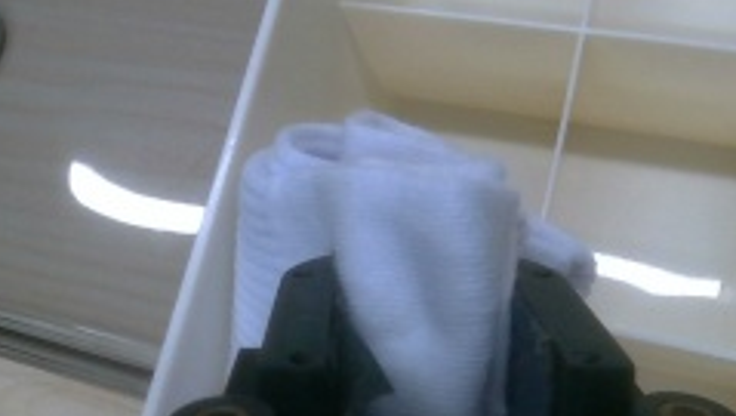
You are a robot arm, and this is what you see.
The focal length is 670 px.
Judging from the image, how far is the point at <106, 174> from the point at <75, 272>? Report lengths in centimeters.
3.4 centimeters.

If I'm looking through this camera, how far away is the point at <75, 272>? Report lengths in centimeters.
21.8 centimeters.

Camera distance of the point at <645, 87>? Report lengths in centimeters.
16.6 centimeters.

